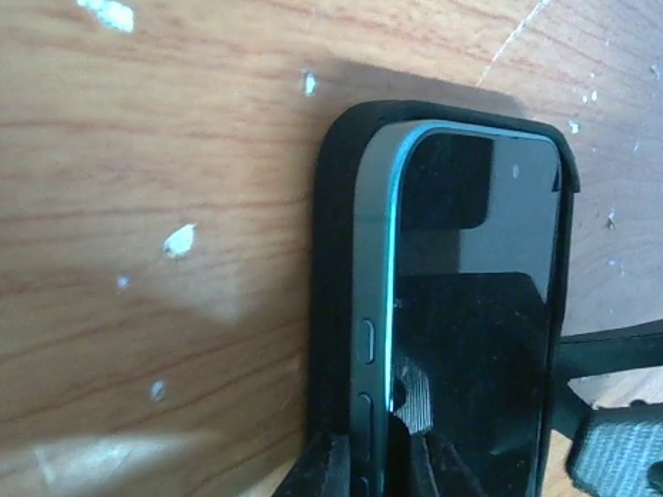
How far does pixel (270, 446) lie from the point of view of this shot? Tell me briefly. Seen from the camera, pixel (270, 446) lies at a depth of 9.8 cm.
What's the distance from my viewpoint to pixel (2, 263)? Tell me briefly. Measured from the camera, pixel (2, 263) is 6.6 cm away.
Tell me the distance from the viewpoint to pixel (583, 33). Tell me briefly. The z-distance from the camera to pixel (583, 33) is 15.5 cm.
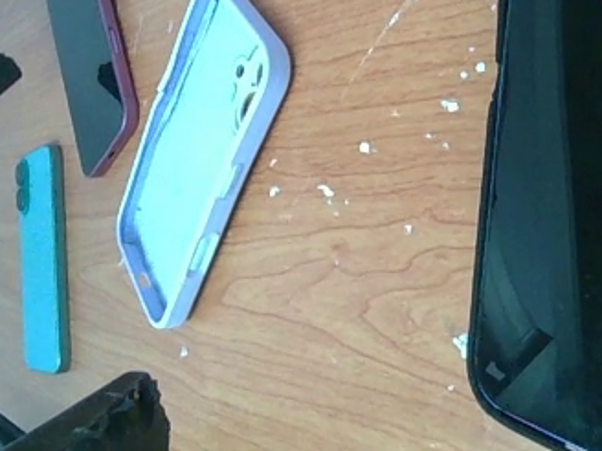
How far does pixel (470, 142) lie from the point of view of this shot? Tell me briefly. Seen from the camera, pixel (470, 142) lies at a depth of 20.2 cm.
What's the distance from my viewpoint to pixel (568, 19)? Tell me briefly. Measured from the camera, pixel (568, 19) is 15.9 cm away.
Tell me the distance from the viewpoint to pixel (175, 182). Tell me briefly. The z-distance from the camera to pixel (175, 182) is 35.0 cm.
